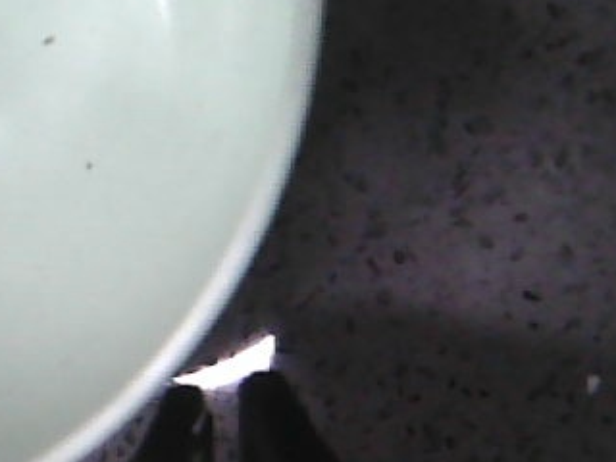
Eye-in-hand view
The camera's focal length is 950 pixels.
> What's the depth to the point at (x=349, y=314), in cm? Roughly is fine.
15
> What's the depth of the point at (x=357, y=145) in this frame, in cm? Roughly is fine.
15
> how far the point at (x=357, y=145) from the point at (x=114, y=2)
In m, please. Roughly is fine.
0.05
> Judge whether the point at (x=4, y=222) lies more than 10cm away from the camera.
yes
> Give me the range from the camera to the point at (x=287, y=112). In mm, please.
97
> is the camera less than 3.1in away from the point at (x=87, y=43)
no
